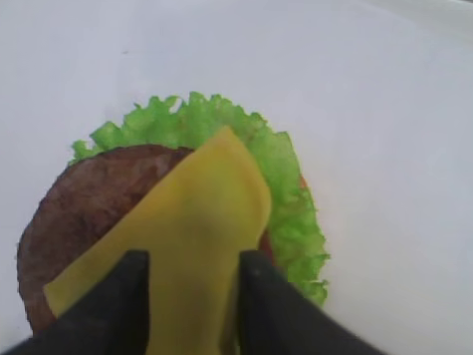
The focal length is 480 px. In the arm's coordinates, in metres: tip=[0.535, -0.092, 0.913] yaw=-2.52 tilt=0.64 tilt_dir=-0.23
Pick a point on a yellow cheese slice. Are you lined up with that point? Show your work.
Yellow cheese slice: pixel (204, 214)
Where the gripper would land if it went straight down: (221, 280)
Error right in the picture ~ -0.007 m
Error up in the picture ~ 0.019 m
Picture right, in the arm's axes = (cos(yaw), sin(yaw)) = (cos(-2.52), sin(-2.52)) = (-0.813, -0.582)
Picture up, in the arm's axes = (-sin(yaw), cos(yaw)) = (0.582, -0.813)
Move = error right * picture right + error up * picture up = -0.007 * (-0.813, -0.582) + 0.019 * (0.582, -0.813) = (0.017, -0.011) m
New position = tip + move = (0.535, -0.092) + (0.017, -0.011) = (0.552, -0.103) m
Length of the move = sqrt(0.017**2 + (-0.011)**2) = 0.02025 m
Lined up (within 0.02 m)? 0.02025 >= 0.02, so no
